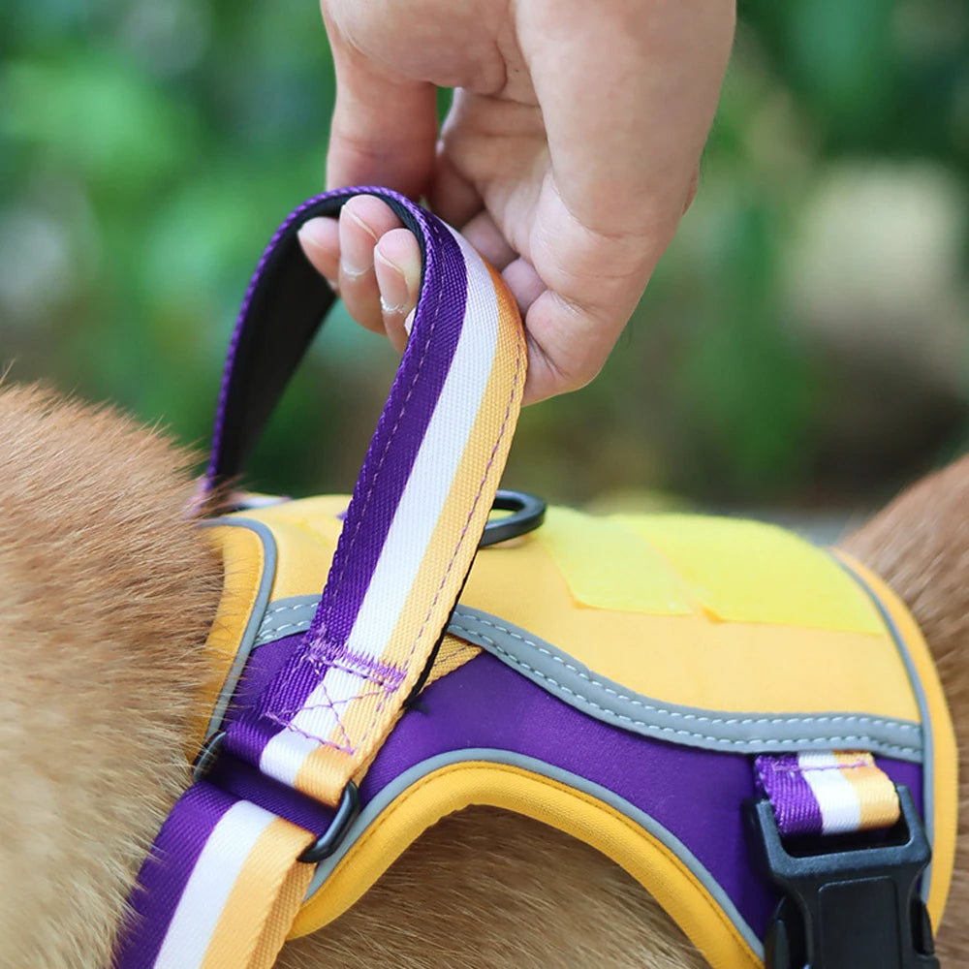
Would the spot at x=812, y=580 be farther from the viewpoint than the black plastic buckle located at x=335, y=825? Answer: Yes.
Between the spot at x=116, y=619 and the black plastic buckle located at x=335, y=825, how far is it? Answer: Roughly 3.2 inches.
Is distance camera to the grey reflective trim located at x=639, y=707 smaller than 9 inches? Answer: No.
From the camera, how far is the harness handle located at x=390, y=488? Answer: Roughly 17.1 inches.
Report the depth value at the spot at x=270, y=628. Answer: Roughly 17.1 inches.
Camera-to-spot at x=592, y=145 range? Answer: Roughly 17.1 inches.
